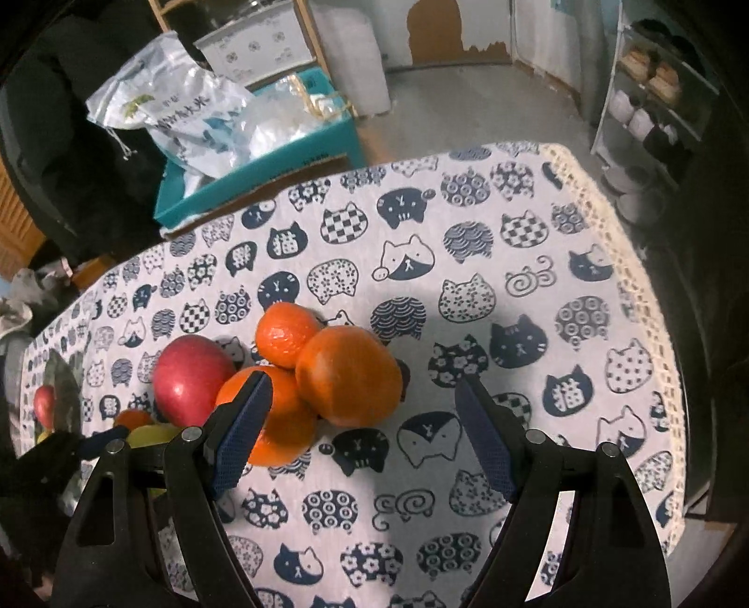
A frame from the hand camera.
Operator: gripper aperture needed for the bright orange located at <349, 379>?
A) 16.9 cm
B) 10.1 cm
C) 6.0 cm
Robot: C)
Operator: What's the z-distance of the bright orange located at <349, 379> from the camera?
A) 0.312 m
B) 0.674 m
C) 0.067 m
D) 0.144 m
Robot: D)
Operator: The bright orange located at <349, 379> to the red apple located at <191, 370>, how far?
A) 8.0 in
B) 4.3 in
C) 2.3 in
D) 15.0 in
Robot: B)
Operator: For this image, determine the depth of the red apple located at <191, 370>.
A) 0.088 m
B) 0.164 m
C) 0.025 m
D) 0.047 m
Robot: B)
